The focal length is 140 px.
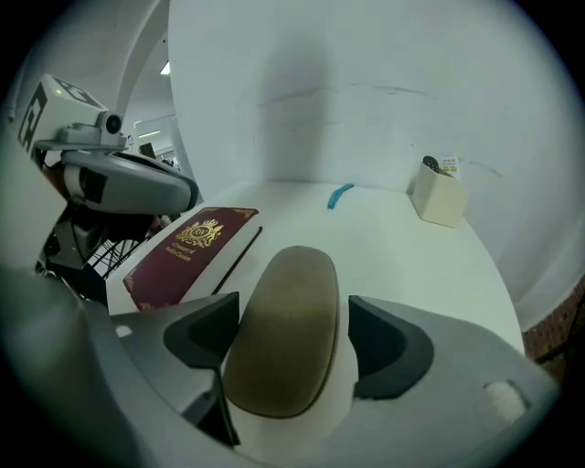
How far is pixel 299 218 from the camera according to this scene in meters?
0.285

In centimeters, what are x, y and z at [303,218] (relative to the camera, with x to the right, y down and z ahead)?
(2.0, -2.9, 28.6)

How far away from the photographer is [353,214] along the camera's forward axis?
276 millimetres

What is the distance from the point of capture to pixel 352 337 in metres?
0.079

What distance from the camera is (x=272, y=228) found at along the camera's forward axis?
0.267m

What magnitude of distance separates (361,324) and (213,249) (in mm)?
175

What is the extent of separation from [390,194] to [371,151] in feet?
0.428

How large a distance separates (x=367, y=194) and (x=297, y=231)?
9.43 inches

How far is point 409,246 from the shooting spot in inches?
7.42

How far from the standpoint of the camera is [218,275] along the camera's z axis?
0.524 feet

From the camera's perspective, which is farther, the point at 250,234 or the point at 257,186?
the point at 257,186

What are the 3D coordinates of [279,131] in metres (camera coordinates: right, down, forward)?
(-0.045, -0.324, 0.386)

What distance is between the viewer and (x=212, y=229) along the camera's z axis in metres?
0.200

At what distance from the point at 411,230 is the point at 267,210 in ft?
1.021

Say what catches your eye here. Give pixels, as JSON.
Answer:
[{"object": "case", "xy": [284, 330]}]

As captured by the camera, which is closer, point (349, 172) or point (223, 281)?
point (223, 281)

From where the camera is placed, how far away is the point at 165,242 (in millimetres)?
187

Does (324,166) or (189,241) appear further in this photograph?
(324,166)
